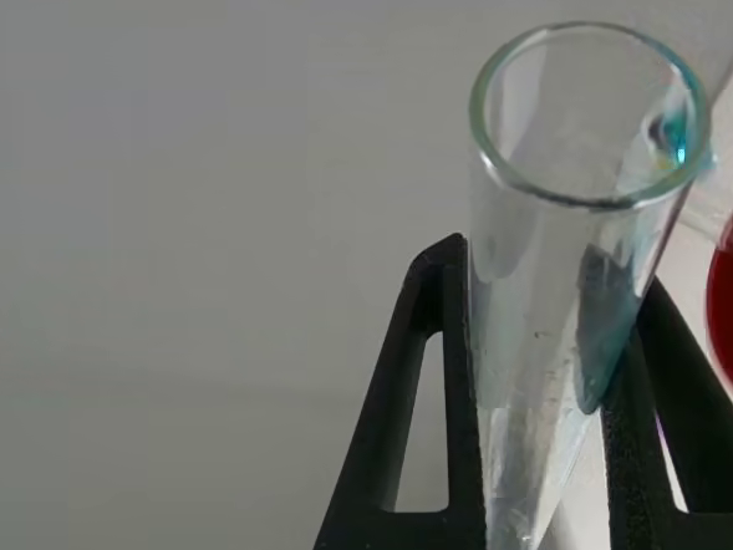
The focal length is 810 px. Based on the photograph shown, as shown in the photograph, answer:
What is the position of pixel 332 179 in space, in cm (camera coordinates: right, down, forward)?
(-1.8, -5.5, 47.6)

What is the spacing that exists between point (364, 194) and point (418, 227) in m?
0.043

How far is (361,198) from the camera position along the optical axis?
48.6 centimetres

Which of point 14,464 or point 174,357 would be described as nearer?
point 174,357

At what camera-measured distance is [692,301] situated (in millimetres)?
442

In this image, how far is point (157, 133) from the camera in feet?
1.466

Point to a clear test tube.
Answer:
[585, 163]

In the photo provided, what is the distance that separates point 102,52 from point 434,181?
0.624 ft

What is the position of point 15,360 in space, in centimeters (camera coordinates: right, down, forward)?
(-22.8, 5.6, 55.5)

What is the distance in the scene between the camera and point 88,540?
0.713 meters

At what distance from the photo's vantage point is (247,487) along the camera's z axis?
2.227 ft

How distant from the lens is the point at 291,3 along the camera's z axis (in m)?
0.402

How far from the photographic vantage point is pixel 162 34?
0.410 metres

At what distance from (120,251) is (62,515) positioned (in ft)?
0.976

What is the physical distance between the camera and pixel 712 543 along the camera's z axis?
0.073 meters

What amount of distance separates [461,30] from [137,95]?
170 mm

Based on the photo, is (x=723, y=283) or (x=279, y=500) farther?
(x=279, y=500)

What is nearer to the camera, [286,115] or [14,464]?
[286,115]
